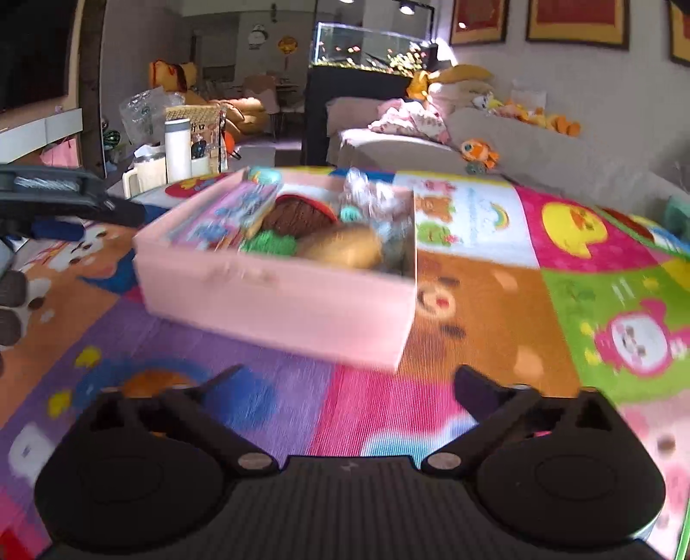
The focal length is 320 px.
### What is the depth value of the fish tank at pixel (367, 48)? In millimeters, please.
Around 1948mm.

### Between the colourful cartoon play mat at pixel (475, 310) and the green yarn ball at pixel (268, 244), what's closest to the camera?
The green yarn ball sits closer.

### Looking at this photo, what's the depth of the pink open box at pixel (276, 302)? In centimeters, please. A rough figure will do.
About 19cm.

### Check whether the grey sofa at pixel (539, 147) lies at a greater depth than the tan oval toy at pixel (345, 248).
Yes.

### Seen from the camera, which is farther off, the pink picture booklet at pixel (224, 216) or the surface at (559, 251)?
It's the surface at (559, 251).

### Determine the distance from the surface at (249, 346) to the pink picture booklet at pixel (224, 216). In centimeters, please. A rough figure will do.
9cm

